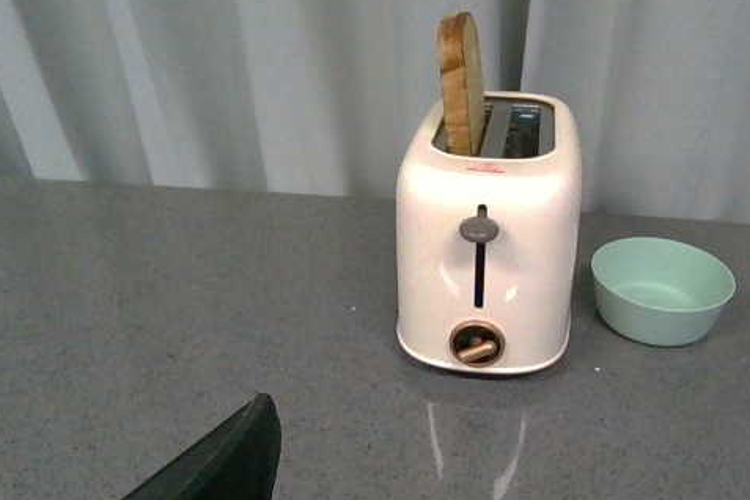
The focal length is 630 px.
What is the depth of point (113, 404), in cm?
44.7
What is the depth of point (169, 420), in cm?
43.4
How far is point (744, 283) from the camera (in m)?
0.614
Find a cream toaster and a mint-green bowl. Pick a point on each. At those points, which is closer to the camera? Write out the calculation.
Cream toaster: pixel (488, 220), depth: about 38.4 cm
Mint-green bowl: pixel (662, 291), depth: about 58.7 cm
Depths: 38.4 < 58.7
Closer: cream toaster
